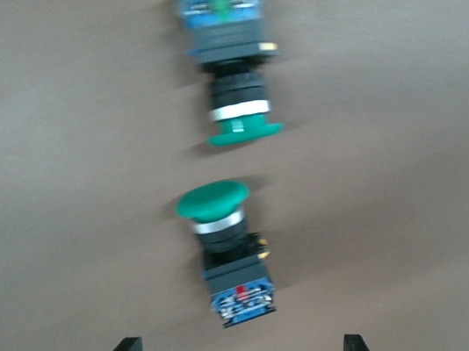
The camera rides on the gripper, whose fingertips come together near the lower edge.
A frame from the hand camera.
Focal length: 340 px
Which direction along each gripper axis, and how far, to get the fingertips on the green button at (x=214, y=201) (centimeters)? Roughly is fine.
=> Move 2 cm left, 7 cm up and 2 cm forward.
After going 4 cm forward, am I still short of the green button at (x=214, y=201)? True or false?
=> False.
